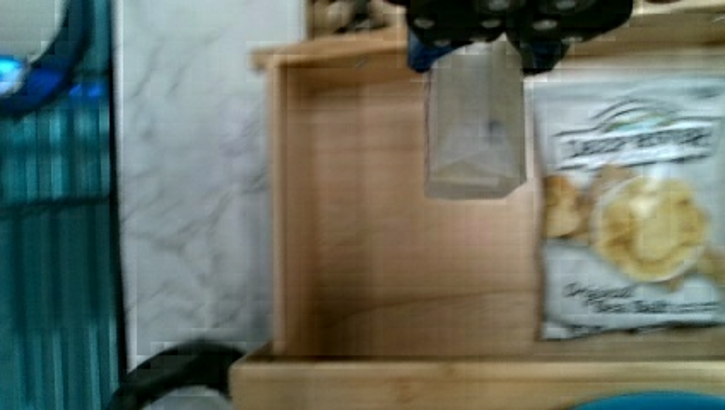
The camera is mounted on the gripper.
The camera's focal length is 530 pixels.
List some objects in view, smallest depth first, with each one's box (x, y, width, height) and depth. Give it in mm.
white chip bag: [532, 73, 193, 267]; 358 mm
wooden drawer: [231, 2, 494, 408]; 430 mm
black round object: [106, 340, 139, 70]; 467 mm

